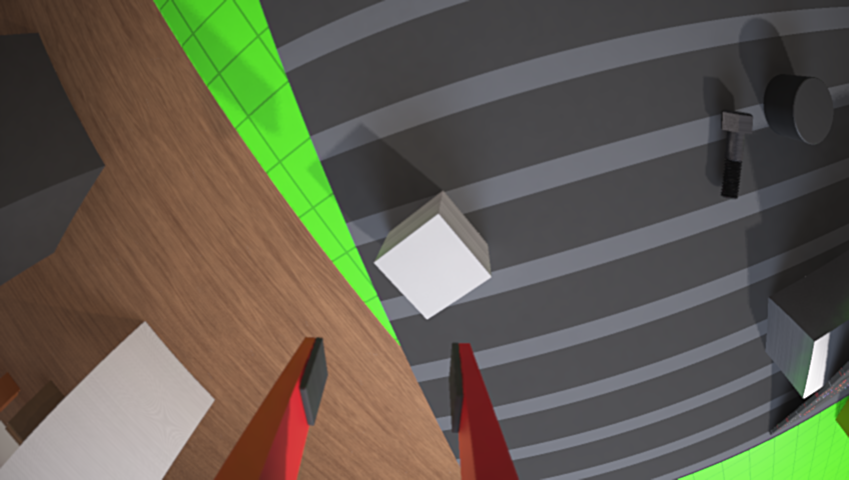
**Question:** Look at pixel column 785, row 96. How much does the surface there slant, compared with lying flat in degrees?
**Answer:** ~90 degrees

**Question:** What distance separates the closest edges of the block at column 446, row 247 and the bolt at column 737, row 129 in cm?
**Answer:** ~12.2 centimeters

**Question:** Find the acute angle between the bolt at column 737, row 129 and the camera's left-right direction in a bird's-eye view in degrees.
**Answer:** ~86 degrees

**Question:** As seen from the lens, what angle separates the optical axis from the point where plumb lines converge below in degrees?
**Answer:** ~23 degrees

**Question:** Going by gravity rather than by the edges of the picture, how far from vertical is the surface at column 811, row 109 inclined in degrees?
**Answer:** ~90 degrees

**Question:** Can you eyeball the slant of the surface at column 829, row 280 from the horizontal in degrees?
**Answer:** ~90 degrees

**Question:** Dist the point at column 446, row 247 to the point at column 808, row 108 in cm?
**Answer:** ~18.7 centimeters

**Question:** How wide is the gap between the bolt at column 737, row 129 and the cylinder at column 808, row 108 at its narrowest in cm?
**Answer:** ~1.6 centimeters

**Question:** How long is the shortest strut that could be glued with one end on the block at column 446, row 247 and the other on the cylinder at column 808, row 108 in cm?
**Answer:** ~16.3 centimeters

